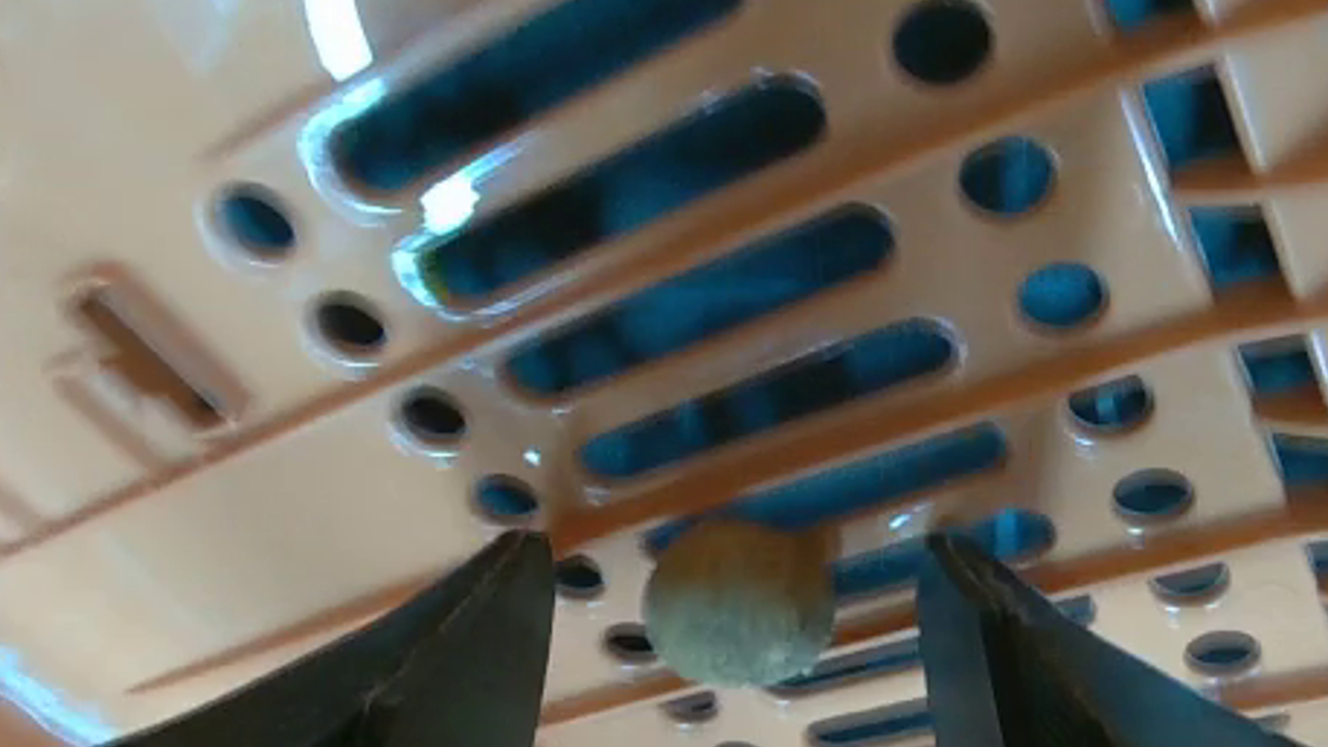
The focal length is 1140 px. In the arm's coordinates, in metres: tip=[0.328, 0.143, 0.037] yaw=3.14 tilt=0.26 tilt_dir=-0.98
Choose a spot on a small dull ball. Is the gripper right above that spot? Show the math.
Small dull ball: pixel (739, 606)
Where the gripper would land: (733, 557)
Offset right in the image ≈ 0.003 m
Offset up in the image ≈ 0.001 m
Image right, in the arm's axes = (cos(yaw), sin(yaw)) = (cos(3.14), sin(3.14)) = (-1.000, 0.002)
Image up, in the arm's axes = (-sin(yaw), cos(yaw)) = (-0.002, -1.000)
Move = offset right × image right + offset up × image up = 0.003 × (-1.000, 0.002) + 0.001 × (-0.002, -1.000) = (-0.003, -0.001) m
Target = tip + move = (0.328, 0.143) + (-0.003, -0.001) = (0.325, 0.142) m
Distance to move = √((-0.003)² + (-0.001)²) = 0.003 m
Lined up (within 0.02 m)? 0.003 < 0.02, so yes
